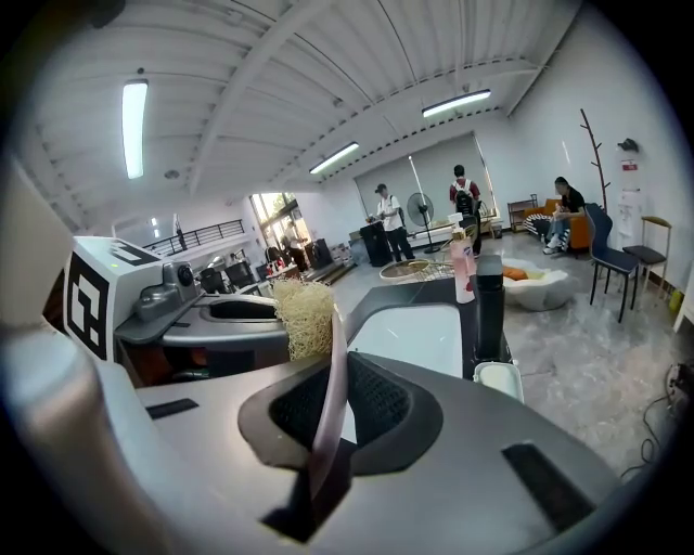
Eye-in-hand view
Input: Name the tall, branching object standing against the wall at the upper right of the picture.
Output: A wooden coat rack
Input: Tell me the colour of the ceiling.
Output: The ceiling is white.
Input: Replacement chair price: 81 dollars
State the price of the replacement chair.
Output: 81 dollars
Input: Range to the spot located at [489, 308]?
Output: Roughly 0.21 m
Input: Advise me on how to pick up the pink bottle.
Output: Grip it gently around the body and keep it upright so it doesn't tip or spill.
